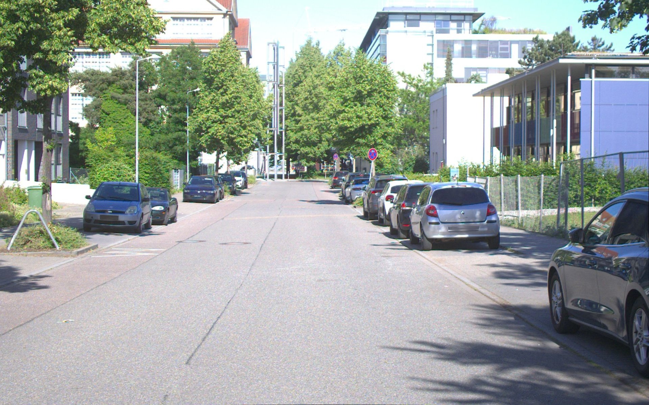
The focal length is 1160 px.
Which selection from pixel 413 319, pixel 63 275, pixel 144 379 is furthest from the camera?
pixel 63 275

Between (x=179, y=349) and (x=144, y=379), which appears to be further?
(x=179, y=349)

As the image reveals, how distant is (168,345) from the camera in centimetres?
1090

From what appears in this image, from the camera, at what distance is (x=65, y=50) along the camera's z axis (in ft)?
76.9

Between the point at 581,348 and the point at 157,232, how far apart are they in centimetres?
2415

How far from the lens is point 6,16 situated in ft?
74.6

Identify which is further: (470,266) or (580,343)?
(470,266)

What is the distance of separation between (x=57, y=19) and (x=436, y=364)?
1557cm

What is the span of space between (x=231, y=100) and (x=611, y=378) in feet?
211

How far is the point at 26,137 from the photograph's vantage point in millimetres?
58549

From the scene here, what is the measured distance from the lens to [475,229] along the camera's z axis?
2495 centimetres

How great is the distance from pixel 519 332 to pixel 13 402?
5777mm

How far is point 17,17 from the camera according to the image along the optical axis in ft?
75.6

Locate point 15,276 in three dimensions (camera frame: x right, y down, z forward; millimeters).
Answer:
(-5132, 1294, 19348)

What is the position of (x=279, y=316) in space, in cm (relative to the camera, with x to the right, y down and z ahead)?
(-50, 135, 1338)

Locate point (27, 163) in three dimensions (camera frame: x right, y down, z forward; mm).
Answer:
(-16657, -1935, 65476)

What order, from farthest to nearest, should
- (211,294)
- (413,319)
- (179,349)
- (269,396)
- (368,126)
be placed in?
(368,126) > (211,294) > (413,319) > (179,349) > (269,396)

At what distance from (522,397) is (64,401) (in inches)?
130

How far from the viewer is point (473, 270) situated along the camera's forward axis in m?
20.0

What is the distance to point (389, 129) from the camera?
5703 centimetres

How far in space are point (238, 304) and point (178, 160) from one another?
5666cm

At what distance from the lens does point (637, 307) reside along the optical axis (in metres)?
9.31

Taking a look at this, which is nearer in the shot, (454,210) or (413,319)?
(413,319)
